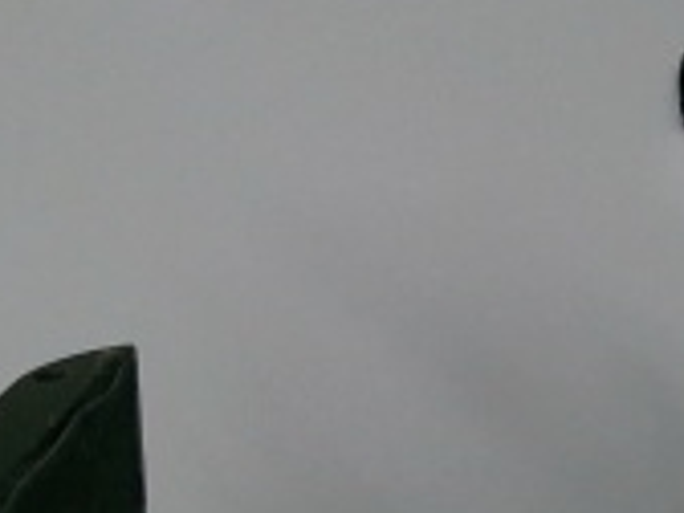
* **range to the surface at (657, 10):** 24.7 cm
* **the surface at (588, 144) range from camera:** 21.4 cm
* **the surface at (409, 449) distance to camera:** 16.4 cm
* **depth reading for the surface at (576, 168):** 20.9 cm
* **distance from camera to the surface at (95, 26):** 27.5 cm
